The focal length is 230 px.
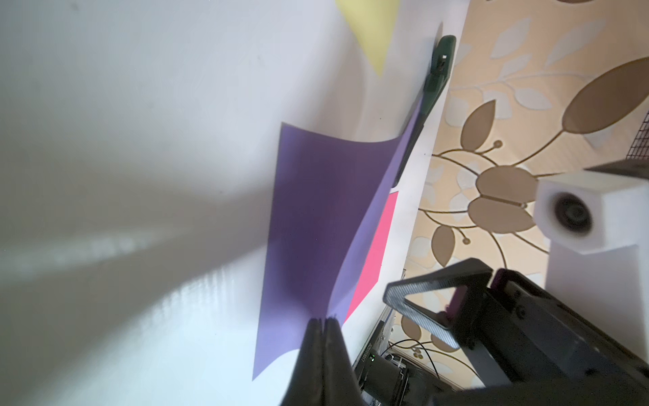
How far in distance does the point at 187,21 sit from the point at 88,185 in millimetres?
48

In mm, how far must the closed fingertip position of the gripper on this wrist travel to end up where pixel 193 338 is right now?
56

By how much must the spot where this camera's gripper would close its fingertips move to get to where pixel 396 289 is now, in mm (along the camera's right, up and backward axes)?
(65, -22, -107)

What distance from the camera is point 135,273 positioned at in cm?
7.1

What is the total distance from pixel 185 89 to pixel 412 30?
0.232m

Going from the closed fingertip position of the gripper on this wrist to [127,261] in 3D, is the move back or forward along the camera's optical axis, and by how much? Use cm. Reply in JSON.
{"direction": "back", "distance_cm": 2.6}

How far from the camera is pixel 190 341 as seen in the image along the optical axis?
96mm

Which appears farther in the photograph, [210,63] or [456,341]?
[456,341]

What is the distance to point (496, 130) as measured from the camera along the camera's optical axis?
0.522m

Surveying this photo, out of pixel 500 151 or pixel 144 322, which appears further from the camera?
pixel 500 151

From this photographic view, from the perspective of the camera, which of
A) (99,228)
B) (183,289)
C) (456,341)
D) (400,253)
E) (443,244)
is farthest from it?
(443,244)

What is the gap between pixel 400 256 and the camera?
51.7 centimetres

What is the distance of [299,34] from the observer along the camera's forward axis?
9.7 centimetres

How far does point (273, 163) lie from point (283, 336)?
0.105 m

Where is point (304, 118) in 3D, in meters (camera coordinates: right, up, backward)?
(-0.009, 0.040, -0.115)

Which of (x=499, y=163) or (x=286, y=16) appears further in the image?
(x=499, y=163)

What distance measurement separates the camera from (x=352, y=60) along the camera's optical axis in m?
0.139

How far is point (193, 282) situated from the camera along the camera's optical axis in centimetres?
9.0

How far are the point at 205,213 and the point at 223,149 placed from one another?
2.4 cm

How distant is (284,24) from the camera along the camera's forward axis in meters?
0.089

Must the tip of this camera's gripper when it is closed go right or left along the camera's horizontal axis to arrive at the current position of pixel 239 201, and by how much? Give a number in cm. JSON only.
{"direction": "left", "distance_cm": 3.6}

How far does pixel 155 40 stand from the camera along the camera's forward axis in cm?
5.8

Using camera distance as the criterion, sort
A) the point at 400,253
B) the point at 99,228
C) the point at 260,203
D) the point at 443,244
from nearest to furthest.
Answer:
the point at 99,228 < the point at 260,203 < the point at 400,253 < the point at 443,244

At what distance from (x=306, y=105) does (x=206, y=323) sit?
0.347 ft

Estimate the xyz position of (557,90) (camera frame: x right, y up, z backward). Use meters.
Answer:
(0.478, 0.214, -0.459)

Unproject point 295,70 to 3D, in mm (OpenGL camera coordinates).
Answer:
(-12, 55, -101)

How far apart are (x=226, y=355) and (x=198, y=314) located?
0.036 meters
